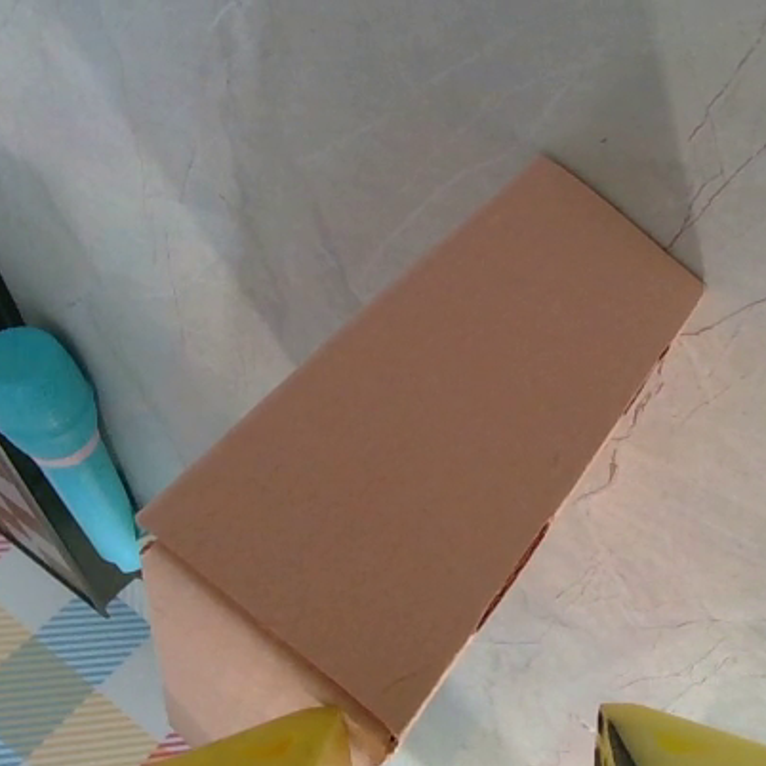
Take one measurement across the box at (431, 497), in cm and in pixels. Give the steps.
True span ≈ 4.1 cm
Edges: (286, 381), (519, 568)
Span in the image = √((519 − 286)² + (568 − 381)²) = 299 px
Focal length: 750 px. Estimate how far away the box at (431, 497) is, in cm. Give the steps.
Distance from the camera = focal length × true span / span in the image = 750 × 4.1 / 299 = 10.3 cm
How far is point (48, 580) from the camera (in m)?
0.80
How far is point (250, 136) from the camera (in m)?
0.18
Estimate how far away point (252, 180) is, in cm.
19.6
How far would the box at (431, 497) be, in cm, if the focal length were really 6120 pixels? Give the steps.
Distance from the camera = focal length × true span / span in the image = 6120 × 4.1 / 299 = 83.9 cm
